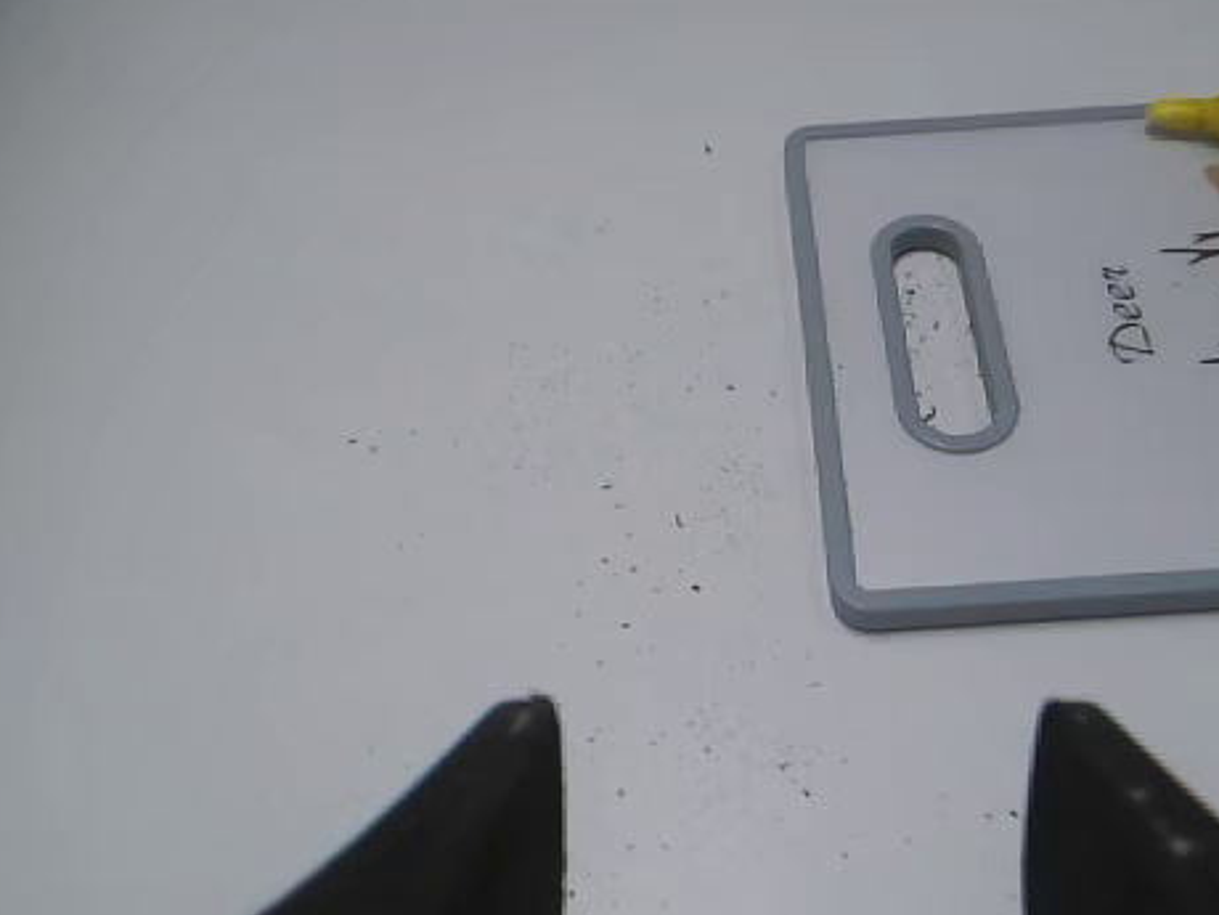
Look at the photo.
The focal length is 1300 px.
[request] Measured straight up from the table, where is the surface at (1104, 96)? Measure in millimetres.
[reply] Its height is 0 mm.
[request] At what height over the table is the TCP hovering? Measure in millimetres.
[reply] The drop is 215 mm.
